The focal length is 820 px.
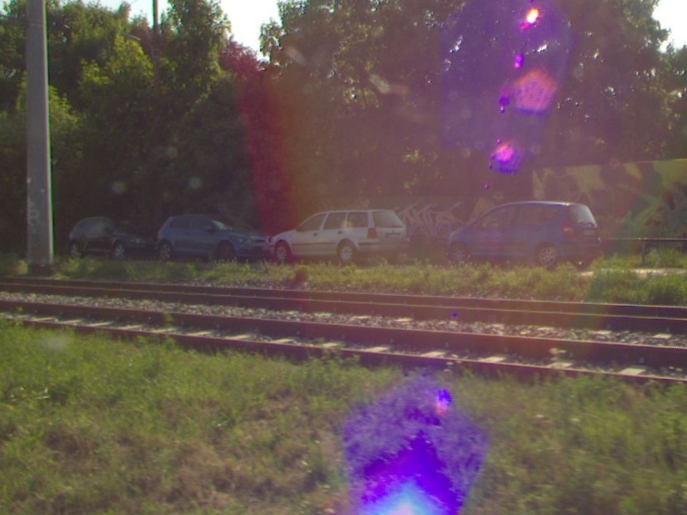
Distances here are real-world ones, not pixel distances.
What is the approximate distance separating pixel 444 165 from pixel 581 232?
1969 cm

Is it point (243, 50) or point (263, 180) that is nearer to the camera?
point (263, 180)

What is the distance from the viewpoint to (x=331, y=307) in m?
11.1

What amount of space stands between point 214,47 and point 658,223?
683 inches

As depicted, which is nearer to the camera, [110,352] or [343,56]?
[110,352]

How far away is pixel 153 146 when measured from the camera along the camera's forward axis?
31.1 metres

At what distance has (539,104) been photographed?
33.9 m

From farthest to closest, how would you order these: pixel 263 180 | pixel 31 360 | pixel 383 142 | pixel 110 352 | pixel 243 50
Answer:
pixel 243 50 > pixel 383 142 > pixel 263 180 > pixel 110 352 > pixel 31 360

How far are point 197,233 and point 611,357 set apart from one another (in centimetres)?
2019

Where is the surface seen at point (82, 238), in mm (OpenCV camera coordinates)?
(-8739, -663, 29601)

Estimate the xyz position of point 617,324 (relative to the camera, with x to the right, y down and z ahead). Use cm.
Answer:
(291, 69, 841)

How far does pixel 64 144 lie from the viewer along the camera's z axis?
3480 cm

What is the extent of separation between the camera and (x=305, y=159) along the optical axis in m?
28.8

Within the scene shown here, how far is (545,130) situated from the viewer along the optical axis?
113ft

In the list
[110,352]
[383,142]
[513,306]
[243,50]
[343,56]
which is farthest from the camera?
[243,50]

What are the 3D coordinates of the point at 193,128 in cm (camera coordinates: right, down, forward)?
(-566, -482, 3275)

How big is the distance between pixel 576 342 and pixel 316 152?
23.3 meters

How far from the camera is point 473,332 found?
28.2ft

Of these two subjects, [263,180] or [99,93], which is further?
[99,93]

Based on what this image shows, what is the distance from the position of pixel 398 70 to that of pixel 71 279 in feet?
59.3

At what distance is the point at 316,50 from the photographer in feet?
108

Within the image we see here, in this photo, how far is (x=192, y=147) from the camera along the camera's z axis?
2865 centimetres

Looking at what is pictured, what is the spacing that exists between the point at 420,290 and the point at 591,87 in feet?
86.9
